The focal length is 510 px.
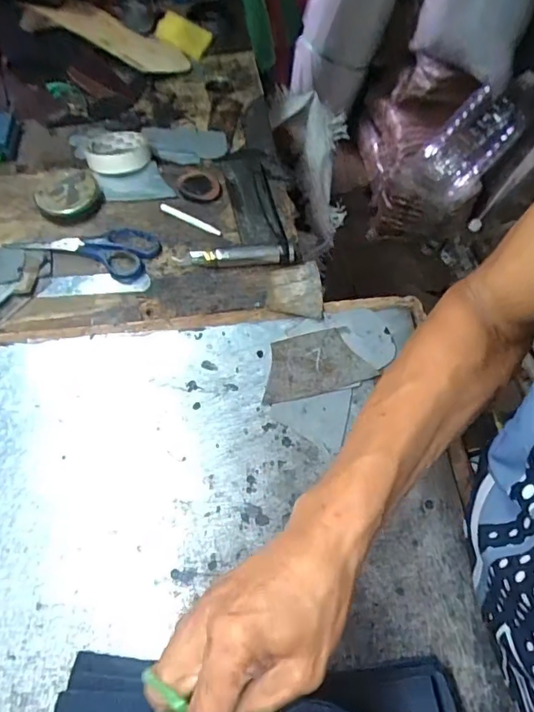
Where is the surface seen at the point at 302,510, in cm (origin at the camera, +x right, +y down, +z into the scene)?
(2.3, 9.7, 31.7)

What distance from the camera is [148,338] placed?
0.53 meters

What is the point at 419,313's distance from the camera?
1.771 feet

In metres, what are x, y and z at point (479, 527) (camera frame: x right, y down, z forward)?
(0.155, 0.126, 0.370)

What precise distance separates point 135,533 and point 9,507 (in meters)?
0.11

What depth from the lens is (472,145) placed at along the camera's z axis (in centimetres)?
156.5

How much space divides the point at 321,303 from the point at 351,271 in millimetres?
1197

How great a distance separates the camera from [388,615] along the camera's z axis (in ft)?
1.34

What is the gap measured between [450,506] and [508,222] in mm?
1509

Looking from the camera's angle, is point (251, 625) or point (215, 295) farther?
point (215, 295)

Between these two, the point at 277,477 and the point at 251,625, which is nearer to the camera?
the point at 251,625

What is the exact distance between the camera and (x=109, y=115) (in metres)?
0.75

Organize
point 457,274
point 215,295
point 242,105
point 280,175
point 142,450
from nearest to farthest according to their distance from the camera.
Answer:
point 142,450
point 215,295
point 280,175
point 242,105
point 457,274

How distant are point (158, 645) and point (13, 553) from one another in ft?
0.47

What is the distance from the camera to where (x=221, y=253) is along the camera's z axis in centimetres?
58.8

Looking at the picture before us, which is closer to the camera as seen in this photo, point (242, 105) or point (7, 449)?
point (7, 449)

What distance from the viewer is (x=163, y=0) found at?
2.948ft

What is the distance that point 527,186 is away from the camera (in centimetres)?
160.6

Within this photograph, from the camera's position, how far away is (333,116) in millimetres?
995

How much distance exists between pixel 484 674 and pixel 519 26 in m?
1.98

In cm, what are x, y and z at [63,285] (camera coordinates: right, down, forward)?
(-23.4, -8.2, 58.3)

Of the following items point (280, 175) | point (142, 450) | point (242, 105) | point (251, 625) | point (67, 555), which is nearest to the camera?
point (251, 625)

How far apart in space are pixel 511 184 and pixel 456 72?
446 mm
